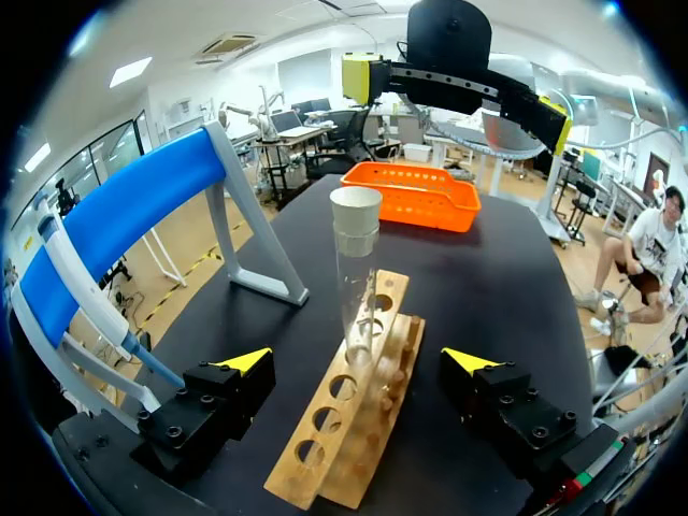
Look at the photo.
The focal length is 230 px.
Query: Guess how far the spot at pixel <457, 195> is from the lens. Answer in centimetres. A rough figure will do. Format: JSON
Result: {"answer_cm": 50}
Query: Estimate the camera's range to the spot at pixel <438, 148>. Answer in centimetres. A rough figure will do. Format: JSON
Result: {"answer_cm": 150}
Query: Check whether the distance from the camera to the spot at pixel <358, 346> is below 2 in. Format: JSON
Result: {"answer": false}
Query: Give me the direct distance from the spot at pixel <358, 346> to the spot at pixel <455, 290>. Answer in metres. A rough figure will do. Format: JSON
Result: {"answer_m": 0.24}
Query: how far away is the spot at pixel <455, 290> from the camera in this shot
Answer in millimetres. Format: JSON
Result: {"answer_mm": 332}
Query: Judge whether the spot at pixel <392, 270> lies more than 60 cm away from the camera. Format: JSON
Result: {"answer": false}
